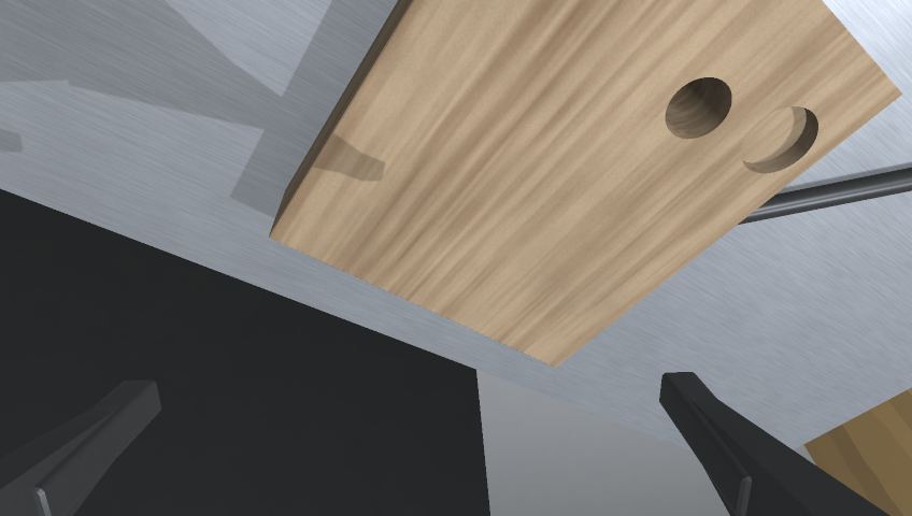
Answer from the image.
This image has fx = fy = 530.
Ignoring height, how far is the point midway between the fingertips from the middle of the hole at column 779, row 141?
13.3 centimetres
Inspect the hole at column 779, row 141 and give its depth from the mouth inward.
0.8 centimetres
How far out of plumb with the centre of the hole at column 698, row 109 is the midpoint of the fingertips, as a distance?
10.0 centimetres
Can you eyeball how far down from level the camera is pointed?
50°
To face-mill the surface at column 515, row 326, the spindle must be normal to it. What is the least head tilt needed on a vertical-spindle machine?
0°
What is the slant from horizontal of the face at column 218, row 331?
90°
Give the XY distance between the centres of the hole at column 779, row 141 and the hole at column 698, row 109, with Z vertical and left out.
3.6 centimetres
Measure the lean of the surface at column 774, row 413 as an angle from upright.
90°
